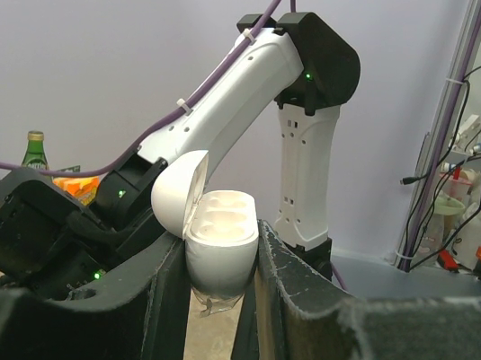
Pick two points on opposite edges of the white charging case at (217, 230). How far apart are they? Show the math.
True span ≈ 5.2 cm
Edge pixels: (178, 158), (247, 285)
Span in the image = sqrt((247 - 178)^2 + (285 - 158)^2) = 145 px
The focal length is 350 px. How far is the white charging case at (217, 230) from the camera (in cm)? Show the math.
Distance from the camera = focal length * true span / span in the image = 350 * 5.2 / 145 = 12.6 cm
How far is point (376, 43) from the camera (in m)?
0.706
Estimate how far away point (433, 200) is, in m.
0.744
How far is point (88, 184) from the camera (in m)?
0.669
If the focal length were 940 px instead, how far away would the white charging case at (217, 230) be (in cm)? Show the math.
Distance from the camera = focal length * true span / span in the image = 940 * 5.2 / 145 = 33.7 cm
